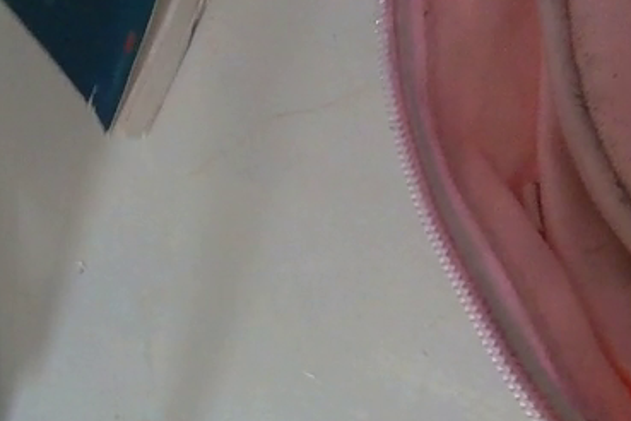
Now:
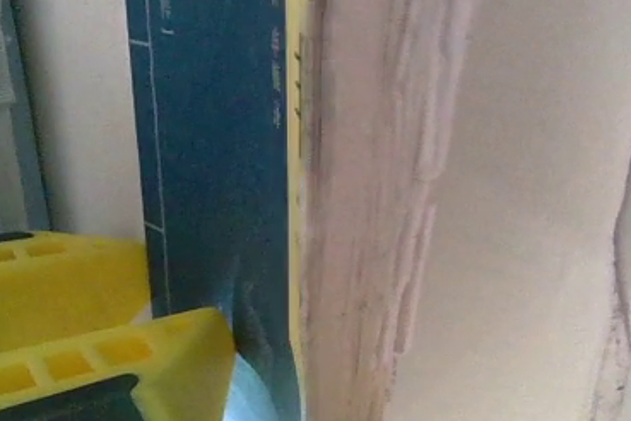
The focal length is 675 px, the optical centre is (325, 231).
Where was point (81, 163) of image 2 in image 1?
out of view
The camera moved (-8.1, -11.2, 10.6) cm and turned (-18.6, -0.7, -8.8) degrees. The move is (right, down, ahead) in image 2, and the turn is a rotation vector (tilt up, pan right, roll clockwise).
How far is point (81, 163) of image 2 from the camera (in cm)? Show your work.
In image 1: out of view, so can't triangulate
Estimated depth ~ 21.1 cm
